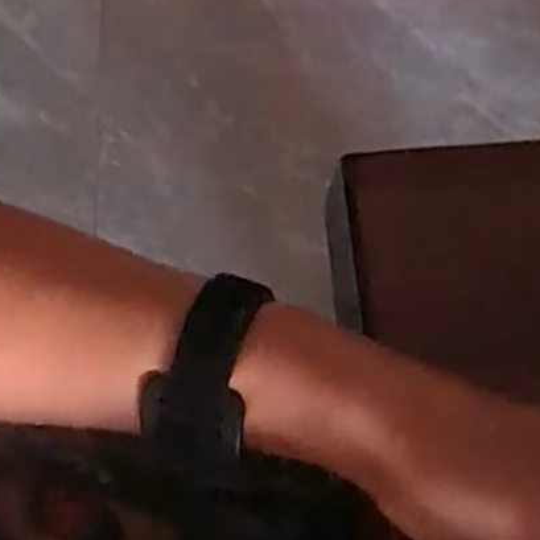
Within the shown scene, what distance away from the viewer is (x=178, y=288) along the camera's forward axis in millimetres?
292

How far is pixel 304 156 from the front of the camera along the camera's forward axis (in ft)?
3.563

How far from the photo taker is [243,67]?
113.0cm

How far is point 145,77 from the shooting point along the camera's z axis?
3.672 ft

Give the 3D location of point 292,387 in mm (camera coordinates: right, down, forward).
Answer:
(6, 36, 271)

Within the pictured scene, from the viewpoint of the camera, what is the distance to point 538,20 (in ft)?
3.923

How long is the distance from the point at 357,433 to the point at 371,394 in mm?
13

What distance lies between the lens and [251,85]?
1.117 metres

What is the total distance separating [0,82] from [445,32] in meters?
0.616

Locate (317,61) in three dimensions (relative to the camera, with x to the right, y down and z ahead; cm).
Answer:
(6.3, -28.3, 113.3)

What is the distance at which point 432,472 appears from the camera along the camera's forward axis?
253 millimetres

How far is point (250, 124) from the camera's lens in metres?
1.101

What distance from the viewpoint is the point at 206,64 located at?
3.718 ft

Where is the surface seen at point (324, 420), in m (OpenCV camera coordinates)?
(0.016, 0.045, 0.268)
